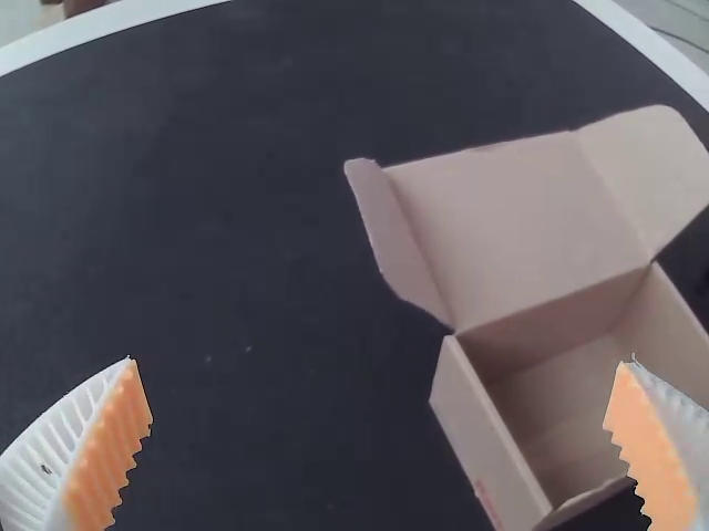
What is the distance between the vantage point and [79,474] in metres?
0.088

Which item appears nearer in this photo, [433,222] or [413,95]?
[433,222]

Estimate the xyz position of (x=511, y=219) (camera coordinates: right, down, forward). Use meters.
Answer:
(0.085, -0.037, 0.394)

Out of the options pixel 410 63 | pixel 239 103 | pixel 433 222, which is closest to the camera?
pixel 433 222

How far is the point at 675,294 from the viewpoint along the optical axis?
378mm

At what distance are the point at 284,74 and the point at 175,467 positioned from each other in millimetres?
472

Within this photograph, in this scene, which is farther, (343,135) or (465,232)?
(343,135)

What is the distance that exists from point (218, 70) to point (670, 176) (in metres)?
0.531

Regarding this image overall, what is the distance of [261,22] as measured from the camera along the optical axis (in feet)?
2.501

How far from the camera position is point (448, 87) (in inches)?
26.51

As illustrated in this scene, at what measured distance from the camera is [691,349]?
0.372 m

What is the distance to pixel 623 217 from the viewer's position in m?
0.406

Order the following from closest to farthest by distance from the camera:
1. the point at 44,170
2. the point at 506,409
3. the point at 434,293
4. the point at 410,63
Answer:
the point at 434,293
the point at 506,409
the point at 44,170
the point at 410,63

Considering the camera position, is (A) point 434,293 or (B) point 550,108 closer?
(A) point 434,293

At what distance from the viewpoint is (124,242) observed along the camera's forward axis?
19.81 inches

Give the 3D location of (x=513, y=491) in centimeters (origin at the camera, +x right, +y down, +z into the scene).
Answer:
(7.5, 12.4, 32.5)

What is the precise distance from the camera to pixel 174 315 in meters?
0.460

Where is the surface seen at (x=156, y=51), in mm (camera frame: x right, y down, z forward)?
(-300, -300, 713)

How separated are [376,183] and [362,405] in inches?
6.45

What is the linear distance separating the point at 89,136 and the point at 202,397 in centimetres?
36.3

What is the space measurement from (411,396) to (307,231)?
17.6 centimetres

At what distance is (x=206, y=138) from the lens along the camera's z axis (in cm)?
59.7

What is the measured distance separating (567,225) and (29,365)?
16.92 inches
